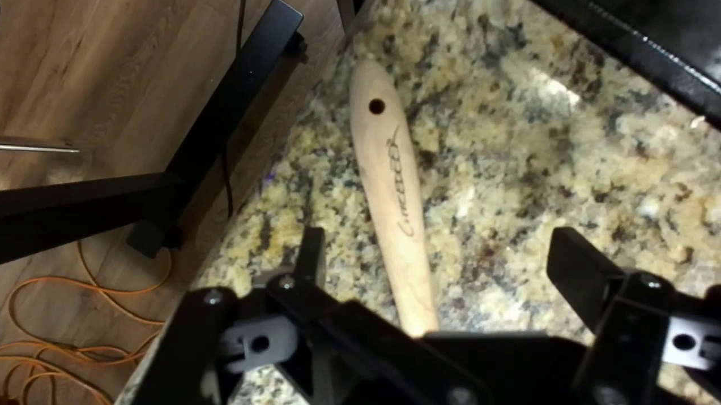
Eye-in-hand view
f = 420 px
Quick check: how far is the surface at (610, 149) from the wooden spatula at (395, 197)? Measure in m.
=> about 0.093 m
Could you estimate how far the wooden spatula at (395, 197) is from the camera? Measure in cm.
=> about 16.3 cm
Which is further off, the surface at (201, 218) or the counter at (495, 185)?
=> the surface at (201, 218)
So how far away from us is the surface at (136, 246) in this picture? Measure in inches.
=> about 39.5 in
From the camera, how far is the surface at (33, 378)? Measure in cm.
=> about 110.6 cm
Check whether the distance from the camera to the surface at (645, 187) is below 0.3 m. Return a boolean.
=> true
